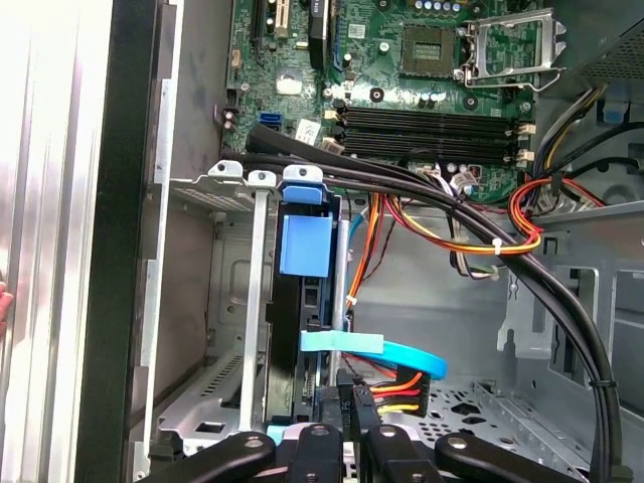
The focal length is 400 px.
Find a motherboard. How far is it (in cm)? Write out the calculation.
Position in the image: (354, 77)
Opposite edges: (228, 96), (533, 102)
Apparent size = √((533 − 228)² + (102 − 96)²) = 305 px
True size ≈ 24.4 cm
Distance = focal length × true size ÷ apparent size = 400 × 24.4 ÷ 305 = 32.0 cm
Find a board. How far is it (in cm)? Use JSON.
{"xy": [363, 27], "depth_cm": 32.0}
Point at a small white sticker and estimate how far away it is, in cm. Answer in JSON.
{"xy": [307, 128], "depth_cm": 24.9}
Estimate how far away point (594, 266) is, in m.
0.233
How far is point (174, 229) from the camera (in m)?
0.243
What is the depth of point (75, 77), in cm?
34.1
